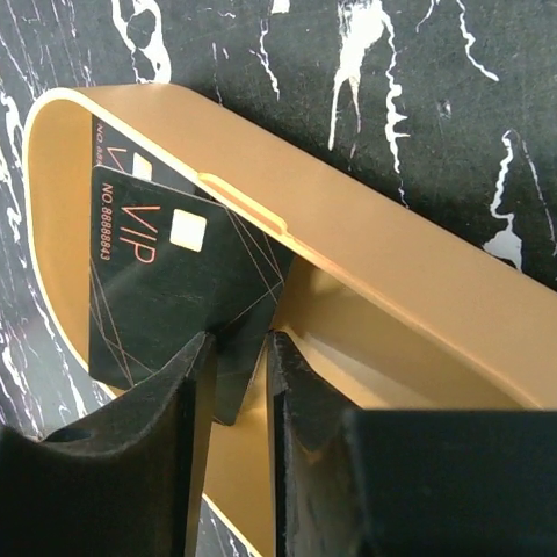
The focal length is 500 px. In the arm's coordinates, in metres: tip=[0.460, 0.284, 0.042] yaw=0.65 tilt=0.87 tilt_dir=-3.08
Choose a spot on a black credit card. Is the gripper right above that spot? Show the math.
Black credit card: pixel (189, 267)
Spot straight below the gripper: (239, 342)
Error right in the image: about -0.012 m
Error up in the image: about 0.023 m
Image right, in the arm's axes = (cos(yaw), sin(yaw)) = (cos(0.65), sin(0.65)) = (0.796, 0.605)
Image up, in the arm's axes = (-sin(yaw), cos(yaw)) = (-0.605, 0.796)
Move = error right * image right + error up * image up = -0.012 * (0.796, 0.605) + 0.023 * (-0.605, 0.796) = (-0.023, 0.011) m
Goal = tip + move = (0.460, 0.284) + (-0.023, 0.011) = (0.437, 0.295) m
Length of the move = sqrt((-0.023)^2 + 0.011^2) = 0.025 m
Lined up (within 0.02 m)? 0.025 >= 0.02, so no
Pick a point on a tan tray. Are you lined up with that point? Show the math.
Tan tray: pixel (421, 325)
Spot straight below the gripper: (239, 342)
Error right in the image: about 0.063 m
Error up in the image: about 0.037 m
Image right, in the arm's axes = (cos(yaw), sin(yaw)) = (cos(0.65), sin(0.65)) = (0.796, 0.605)
Image up, in the arm's axes = (-sin(yaw), cos(yaw)) = (-0.605, 0.796)
Move = error right * image right + error up * image up = 0.063 * (0.796, 0.605) + 0.037 * (-0.605, 0.796) = (0.028, 0.068) m
Goal = tip + move = (0.460, 0.284) + (0.028, 0.068) = (0.488, 0.352) m
Length of the move = sqrt(0.028^2 + 0.068^2) = 0.074 m
Lined up (within 0.02 m)? 0.074 >= 0.02, so no
